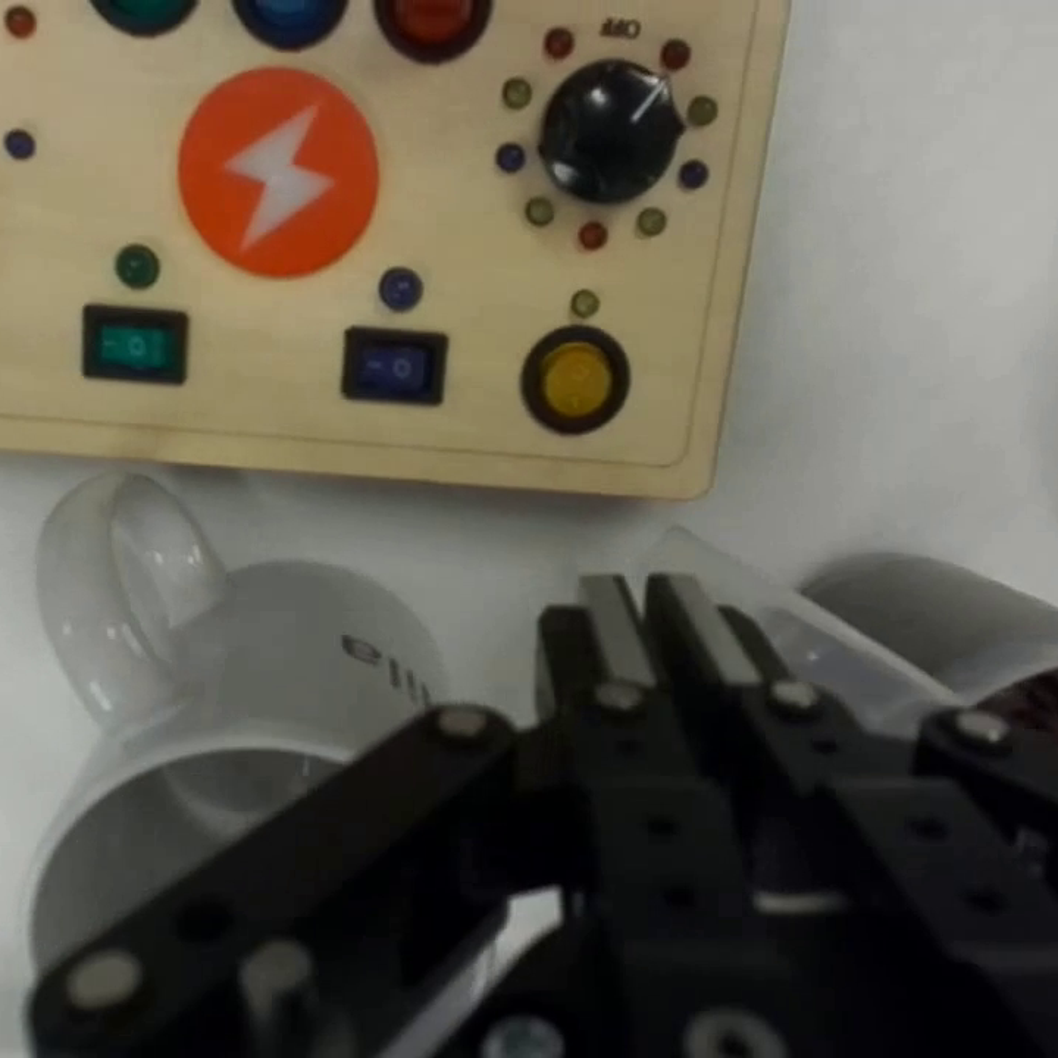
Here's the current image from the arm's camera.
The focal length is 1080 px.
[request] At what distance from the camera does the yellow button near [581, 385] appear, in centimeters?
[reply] From the lens, the yellow button near [581, 385] is about 22.7 centimeters away.
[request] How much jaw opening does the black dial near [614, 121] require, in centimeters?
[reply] The real width of the black dial near [614, 121] is roughly 2.5 centimeters.
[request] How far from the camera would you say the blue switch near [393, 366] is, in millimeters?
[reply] The range from the camera to the blue switch near [393, 366] is 223 millimeters.
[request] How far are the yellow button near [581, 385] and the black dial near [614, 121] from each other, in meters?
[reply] The distance from the yellow button near [581, 385] to the black dial near [614, 121] is 0.053 meters.
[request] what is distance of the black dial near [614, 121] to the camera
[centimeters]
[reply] The z-distance from the camera to the black dial near [614, 121] is 19.9 centimeters.
